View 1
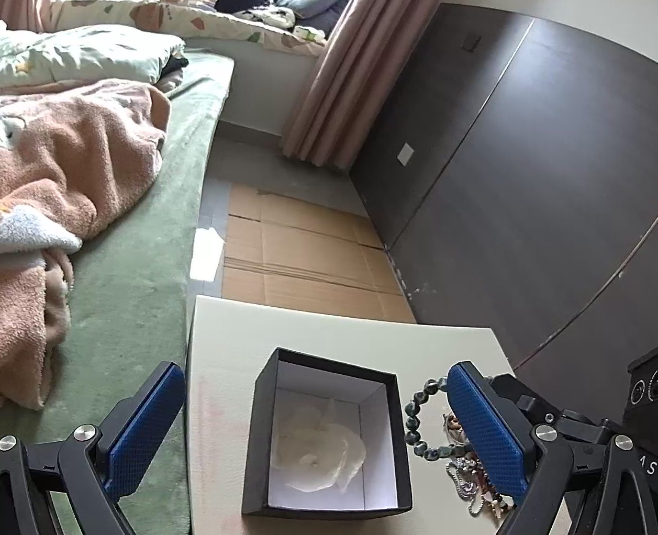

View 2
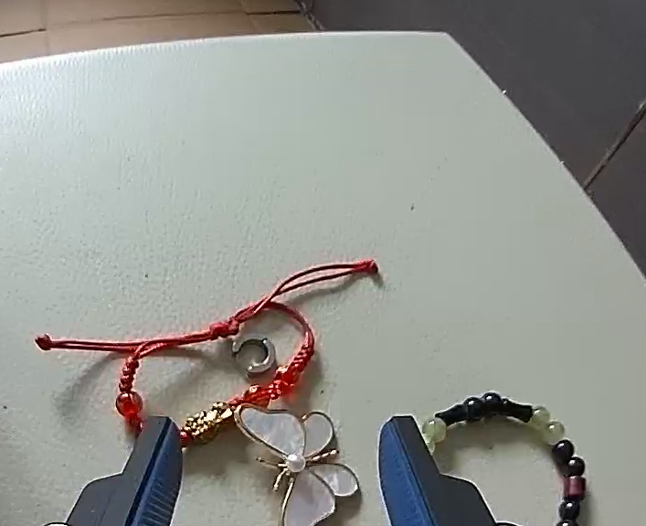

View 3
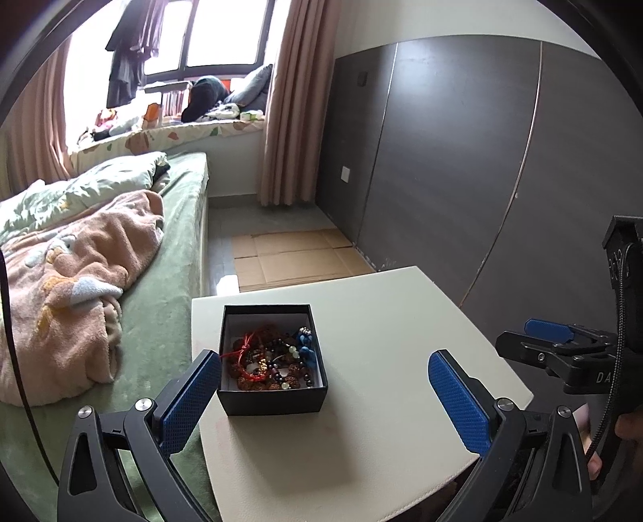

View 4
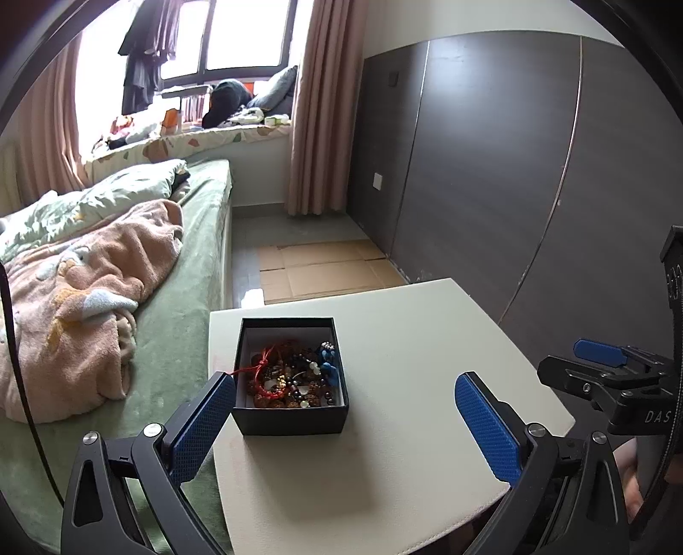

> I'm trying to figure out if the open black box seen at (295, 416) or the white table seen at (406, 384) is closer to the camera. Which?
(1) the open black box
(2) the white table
(1)
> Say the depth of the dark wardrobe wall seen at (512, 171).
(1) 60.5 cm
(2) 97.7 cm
(1)
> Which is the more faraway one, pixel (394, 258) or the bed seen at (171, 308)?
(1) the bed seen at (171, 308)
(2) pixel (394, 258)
(2)
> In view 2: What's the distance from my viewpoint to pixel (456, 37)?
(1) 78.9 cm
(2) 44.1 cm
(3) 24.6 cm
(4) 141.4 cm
(1)
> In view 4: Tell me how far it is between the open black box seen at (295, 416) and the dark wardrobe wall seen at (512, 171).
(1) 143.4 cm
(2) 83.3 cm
(2)
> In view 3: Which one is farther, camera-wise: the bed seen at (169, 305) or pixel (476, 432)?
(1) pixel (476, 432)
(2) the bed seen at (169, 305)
(2)
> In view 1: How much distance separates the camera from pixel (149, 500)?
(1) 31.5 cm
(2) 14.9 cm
(2)
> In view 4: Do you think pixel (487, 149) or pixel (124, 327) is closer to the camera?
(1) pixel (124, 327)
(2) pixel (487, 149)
(1)
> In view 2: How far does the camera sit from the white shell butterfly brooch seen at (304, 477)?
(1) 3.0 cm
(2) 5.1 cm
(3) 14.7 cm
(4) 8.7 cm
(3)
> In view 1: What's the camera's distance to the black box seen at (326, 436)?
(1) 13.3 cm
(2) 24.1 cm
(2)
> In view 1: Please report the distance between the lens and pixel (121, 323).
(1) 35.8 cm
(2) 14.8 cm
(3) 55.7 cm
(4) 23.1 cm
(4)
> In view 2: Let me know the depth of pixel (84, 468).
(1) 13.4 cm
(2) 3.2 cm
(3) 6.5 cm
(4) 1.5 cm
(1)
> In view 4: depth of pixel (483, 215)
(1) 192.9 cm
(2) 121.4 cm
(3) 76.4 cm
(3)
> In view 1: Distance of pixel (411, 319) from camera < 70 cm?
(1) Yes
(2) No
(2)
